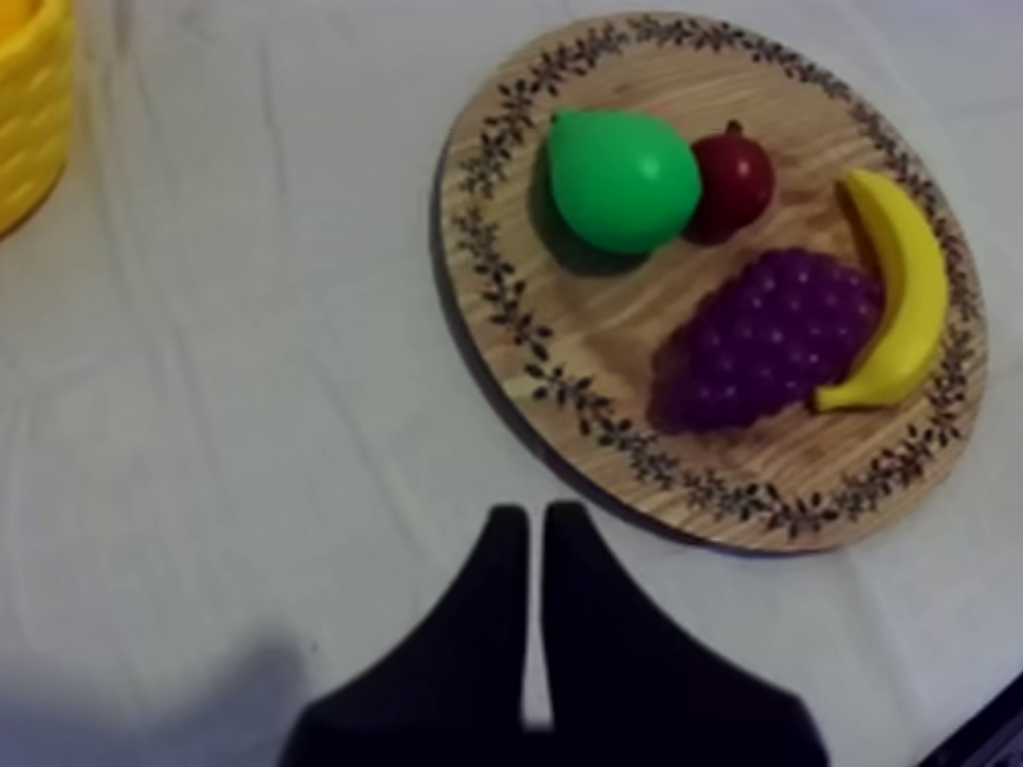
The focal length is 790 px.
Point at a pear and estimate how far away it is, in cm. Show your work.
Pixel: (621, 160)
Edges: (550, 182), (699, 182)
Apparent size = 699 - 550 = 149 px
True size: about 7.0 cm
Depth = focal length * true size / apparent size = 790 * 7.0 / 149 = 37.1 cm
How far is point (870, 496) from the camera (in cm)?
36.5
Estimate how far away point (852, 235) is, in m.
0.435
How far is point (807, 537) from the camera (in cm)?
35.0
